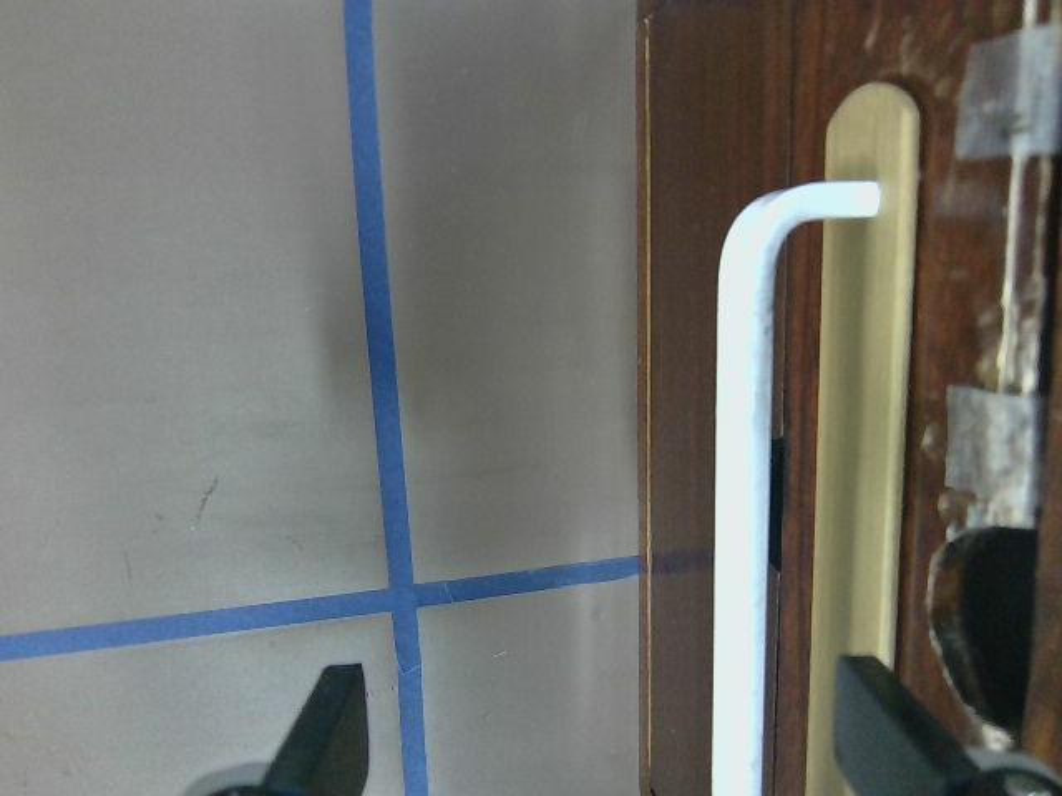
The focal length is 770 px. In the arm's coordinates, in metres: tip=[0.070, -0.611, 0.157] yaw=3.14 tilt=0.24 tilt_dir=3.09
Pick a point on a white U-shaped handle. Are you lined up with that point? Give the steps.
White U-shaped handle: pixel (757, 232)
Spot straight below the gripper: (475, 495)
Offset right in the picture ≈ 0.037 m
Offset up in the picture ≈ 0.091 m
Picture right, in the arm's axes = (cos(yaw), sin(yaw)) = (cos(3.14), sin(3.14)) = (-1.000, 0.002)
Picture up, in the arm's axes = (-sin(yaw), cos(yaw)) = (-0.002, -1.000)
Move = offset right × picture right + offset up × picture up = 0.037 × (-1.000, 0.002) + 0.091 × (-0.002, -1.000) = (-0.037, -0.091) m
New position = tip + move = (0.070, -0.611) + (-0.037, -0.091) = (0.033, -0.702) m
Length of the move = √((-0.037)² + (-0.091)²) = 0.098 m
Lined up (within 0.02 m)? 0.098 ≥ 0.02, so no
